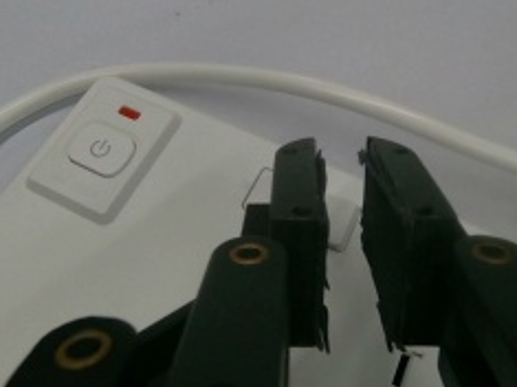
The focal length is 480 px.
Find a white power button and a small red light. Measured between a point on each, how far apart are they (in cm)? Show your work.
White power button: at (100, 150), depth ~ 13.3 cm
Small red light: at (126, 111), depth ~ 14.1 cm
Offset across the image ~ 1.3 cm
Depth offset = 14.1 - 13.3 = 0.8 cm
Distance = sqrt(offset across the image**2 + depth offset**2) = sqrt(1.3**2 + 0.8**2) = 1.5 cm
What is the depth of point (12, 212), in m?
0.127
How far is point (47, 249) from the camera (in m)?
0.123
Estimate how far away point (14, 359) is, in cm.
11.0
